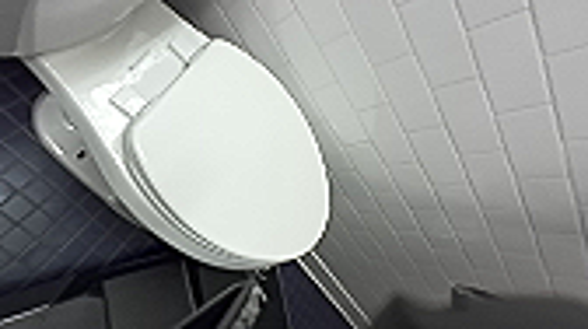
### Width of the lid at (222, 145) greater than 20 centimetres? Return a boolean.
true

